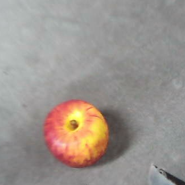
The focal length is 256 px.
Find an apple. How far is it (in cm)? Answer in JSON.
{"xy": [77, 133], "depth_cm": 25.7}
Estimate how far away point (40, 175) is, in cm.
31.7
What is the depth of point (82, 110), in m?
0.266
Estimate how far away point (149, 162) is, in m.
0.288
